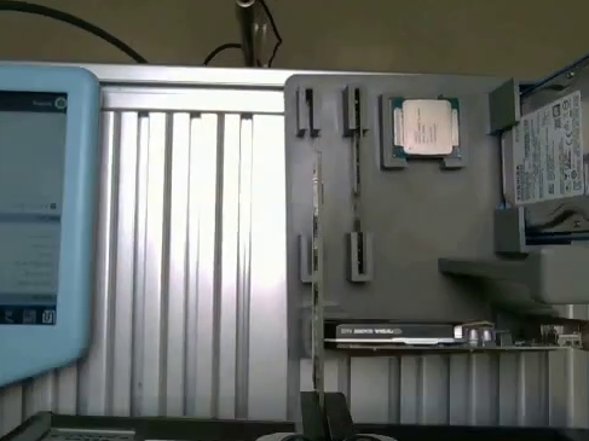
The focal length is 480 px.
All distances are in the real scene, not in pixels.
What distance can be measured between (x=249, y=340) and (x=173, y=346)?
5.8 centimetres

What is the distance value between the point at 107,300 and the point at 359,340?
193 mm

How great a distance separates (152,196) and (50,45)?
109.4 centimetres

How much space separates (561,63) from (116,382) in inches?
55.92

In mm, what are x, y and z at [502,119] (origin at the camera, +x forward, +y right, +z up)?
(358, 155, 76)

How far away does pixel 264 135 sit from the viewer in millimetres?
374

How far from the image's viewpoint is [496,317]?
0.368m

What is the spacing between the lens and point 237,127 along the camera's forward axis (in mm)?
374

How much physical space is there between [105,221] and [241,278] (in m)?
0.112

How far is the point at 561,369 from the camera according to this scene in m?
0.379

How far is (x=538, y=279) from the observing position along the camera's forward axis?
0.772 feet

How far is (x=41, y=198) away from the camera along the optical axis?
0.327m

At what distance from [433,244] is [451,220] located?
2.4 cm

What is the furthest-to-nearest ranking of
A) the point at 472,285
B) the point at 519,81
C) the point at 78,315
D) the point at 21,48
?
1. the point at 21,48
2. the point at 472,285
3. the point at 519,81
4. the point at 78,315

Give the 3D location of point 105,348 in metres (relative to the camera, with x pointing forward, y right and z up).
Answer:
(0.351, -0.142, -0.096)

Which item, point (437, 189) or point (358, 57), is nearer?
point (437, 189)

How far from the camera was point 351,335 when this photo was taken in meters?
0.290

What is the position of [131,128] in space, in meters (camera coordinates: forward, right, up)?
(0.367, -0.127, 0.071)

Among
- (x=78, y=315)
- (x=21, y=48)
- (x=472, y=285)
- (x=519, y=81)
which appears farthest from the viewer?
(x=21, y=48)

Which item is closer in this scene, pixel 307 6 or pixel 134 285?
pixel 134 285

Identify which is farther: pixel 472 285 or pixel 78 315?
pixel 472 285

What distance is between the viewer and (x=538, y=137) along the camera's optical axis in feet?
1.053

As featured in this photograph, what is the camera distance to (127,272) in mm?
358
